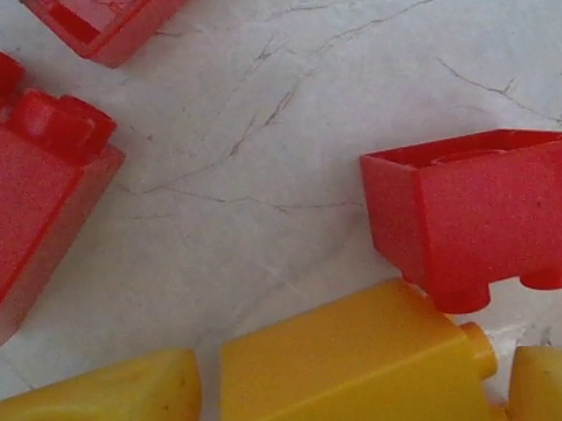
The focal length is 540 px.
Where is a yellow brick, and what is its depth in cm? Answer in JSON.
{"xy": [352, 399], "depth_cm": 7.7}
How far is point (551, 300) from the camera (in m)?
0.119
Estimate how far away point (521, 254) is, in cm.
8.1
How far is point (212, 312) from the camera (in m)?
0.102
